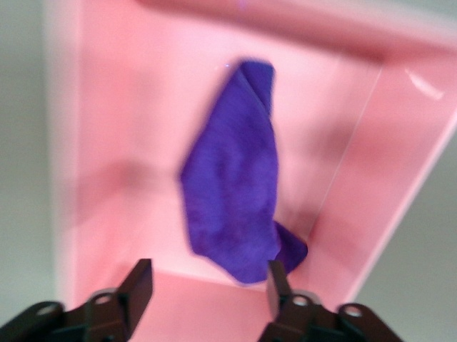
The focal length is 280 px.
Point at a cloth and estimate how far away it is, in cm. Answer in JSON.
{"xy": [232, 192], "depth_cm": 28.0}
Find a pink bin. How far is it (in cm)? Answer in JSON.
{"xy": [400, 142], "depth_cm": 21.2}
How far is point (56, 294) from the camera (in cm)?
37.7
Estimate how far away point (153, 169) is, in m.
0.30
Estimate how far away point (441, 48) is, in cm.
17.4
